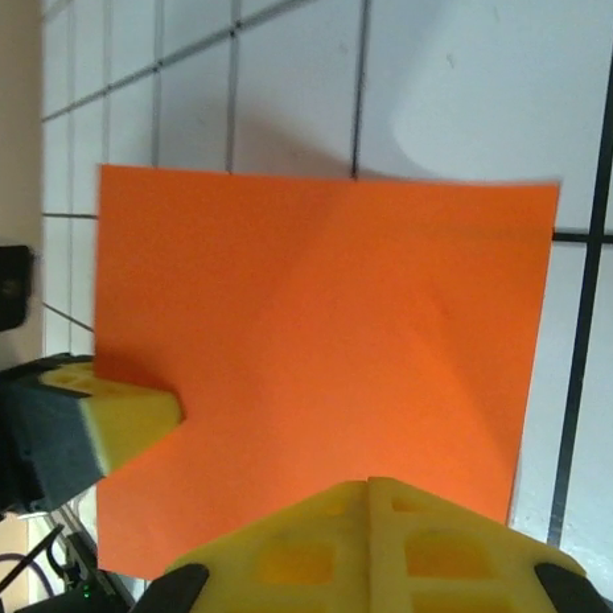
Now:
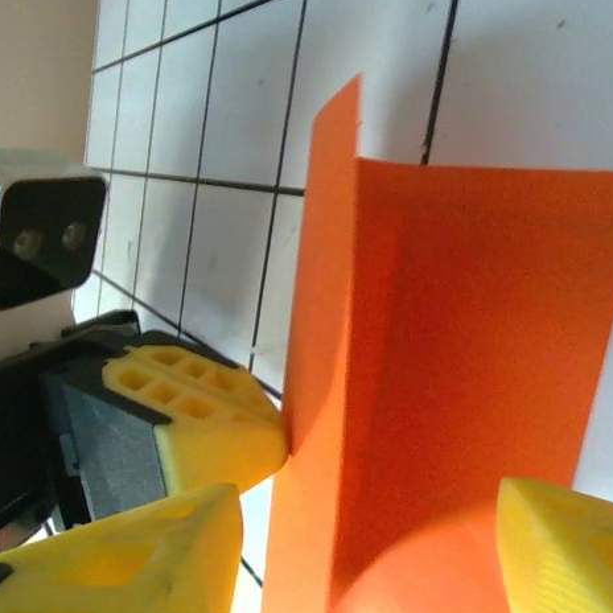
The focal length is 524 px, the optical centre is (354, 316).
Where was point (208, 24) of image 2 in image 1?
[149, 69]
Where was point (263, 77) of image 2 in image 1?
[205, 116]
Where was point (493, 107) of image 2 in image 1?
[405, 134]
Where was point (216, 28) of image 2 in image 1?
[157, 72]
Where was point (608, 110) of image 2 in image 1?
[496, 131]
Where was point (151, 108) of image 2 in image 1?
[103, 151]
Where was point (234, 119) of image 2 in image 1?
[182, 157]
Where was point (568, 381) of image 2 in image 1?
[490, 369]
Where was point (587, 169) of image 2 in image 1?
[485, 183]
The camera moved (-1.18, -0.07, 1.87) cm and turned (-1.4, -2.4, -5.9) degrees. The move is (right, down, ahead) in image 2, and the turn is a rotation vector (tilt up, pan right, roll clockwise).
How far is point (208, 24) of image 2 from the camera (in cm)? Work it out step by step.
In image 1: (149, 69)
Lens distortion: small
Without the rotation = (149, 69) rotated by (1.4, 2.4, 5.9) degrees = (198, 38)
Parallax in y = 38 - 24 = 14 px
Pixels from centre = 38 - 316 = -278 px
Depth = (focal length * move down - pixels from centre * move ahead) / parallax = (524 * (-0.07) - (-278) * 1.87) / 14 = (-36.68 - (-519.86)) / 14 = 483.18 / 14 = 34.5 cm
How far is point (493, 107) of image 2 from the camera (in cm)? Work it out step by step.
In image 1: (405, 134)
Lens distortion: small
Without the rotation = (405, 134) rotated by (1.4, 2.4, 5.9) degrees = (447, 126)
Parallax in x = 447 - 493 = -46 px
Pixels from centre = 447 - 354 = 93 px
Depth = (focal length * move right - pixels from centre * move ahead) / parallax = (524 * (-1.18) - 93 * 1.87) / (-46) = (-618.32 - 173.91) / (-46) = -792.23 / (-46) = 17.2 cm
